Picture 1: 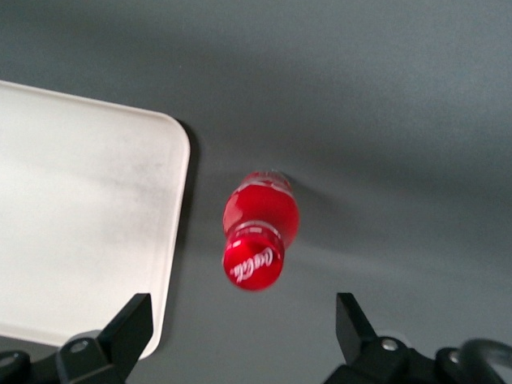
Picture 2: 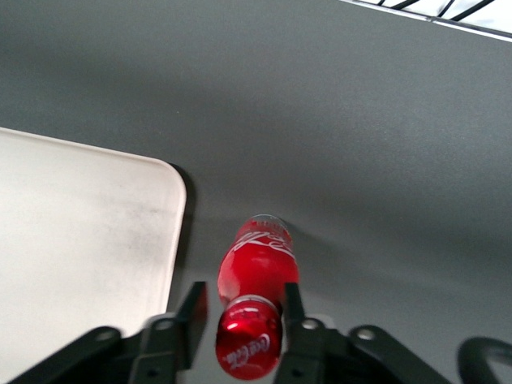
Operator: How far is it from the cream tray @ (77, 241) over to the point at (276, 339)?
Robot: The distance of the cream tray @ (77, 241) from the point at (276, 339) is about 10.3 inches.
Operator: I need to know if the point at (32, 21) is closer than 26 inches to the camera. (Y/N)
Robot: Y
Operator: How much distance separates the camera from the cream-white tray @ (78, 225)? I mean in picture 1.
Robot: From the lens, the cream-white tray @ (78, 225) is about 12.8 inches away.
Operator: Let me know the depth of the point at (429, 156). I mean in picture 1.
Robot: Relative to the camera, the point at (429, 156) sits at a depth of 11.9 inches.
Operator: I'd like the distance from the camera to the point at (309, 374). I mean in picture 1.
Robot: The z-distance from the camera to the point at (309, 374) is 13.5 inches.
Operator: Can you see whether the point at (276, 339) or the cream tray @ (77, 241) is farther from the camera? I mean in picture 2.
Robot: Checking the point at (276, 339) against the cream tray @ (77, 241), the farther from the camera turns out to be the cream tray @ (77, 241).
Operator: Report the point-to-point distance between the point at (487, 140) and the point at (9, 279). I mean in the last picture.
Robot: A straight line from the point at (487, 140) to the point at (9, 279) would be 19.1 inches long.
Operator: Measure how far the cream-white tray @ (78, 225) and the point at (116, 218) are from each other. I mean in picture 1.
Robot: The distance from the cream-white tray @ (78, 225) to the point at (116, 218) is 1.6 inches.
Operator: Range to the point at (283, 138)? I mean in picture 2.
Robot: The depth of the point at (283, 138) is 11.6 inches.
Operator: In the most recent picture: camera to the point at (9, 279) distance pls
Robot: The point at (9, 279) lies at roughly 12.4 inches from the camera.
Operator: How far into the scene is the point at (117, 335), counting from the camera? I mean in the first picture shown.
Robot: The camera is separated from the point at (117, 335) by 4.2 inches.
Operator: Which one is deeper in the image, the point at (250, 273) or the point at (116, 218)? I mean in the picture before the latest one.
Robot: From the camera's viewpoint, the farther of the point at (116, 218) and the point at (250, 273) is the point at (116, 218).
